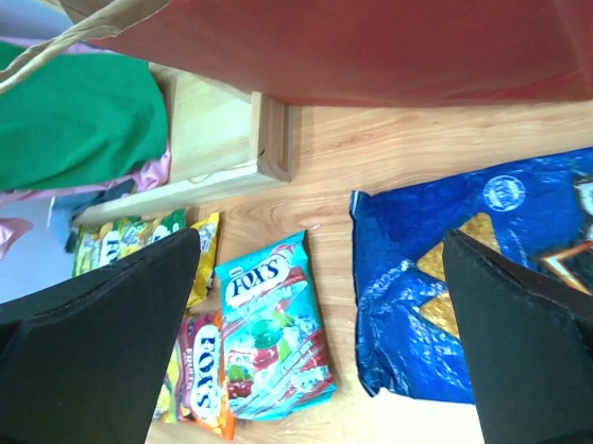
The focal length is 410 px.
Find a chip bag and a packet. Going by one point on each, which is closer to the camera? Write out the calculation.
Chip bag: pixel (589, 216), depth ≈ 28.3 cm
Packet: pixel (280, 375), depth ≈ 40.5 cm
Depths: 28.3 < 40.5
Closer: chip bag
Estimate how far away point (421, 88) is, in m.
0.303
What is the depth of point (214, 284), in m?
0.521
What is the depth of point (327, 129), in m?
0.463
